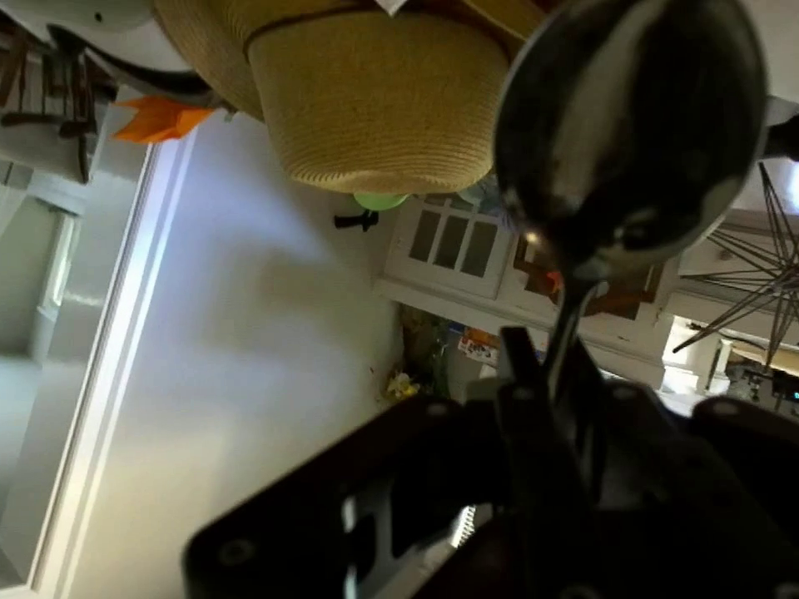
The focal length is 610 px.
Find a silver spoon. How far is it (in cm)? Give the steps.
Position in the image: (629, 130)
Opposite edges: (503, 200), (732, 200)
Size in the image = 732 - 503 = 229 px
True size ≈ 4.9 cm
Depth = focal length · true size / size in the image = 610 · 4.9 / 229 = 13.1 cm
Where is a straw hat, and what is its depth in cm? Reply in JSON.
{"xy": [370, 88], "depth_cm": 37.9}
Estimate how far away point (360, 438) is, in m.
0.110
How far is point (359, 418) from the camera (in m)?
2.414
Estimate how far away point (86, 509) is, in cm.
163.9
